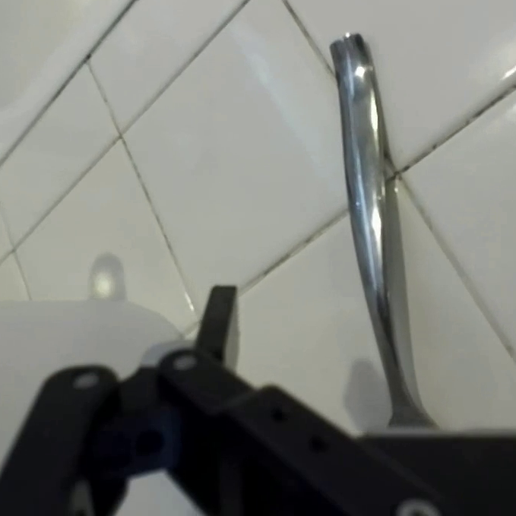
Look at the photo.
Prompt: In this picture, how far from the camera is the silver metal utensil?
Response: approximately 20.4 cm

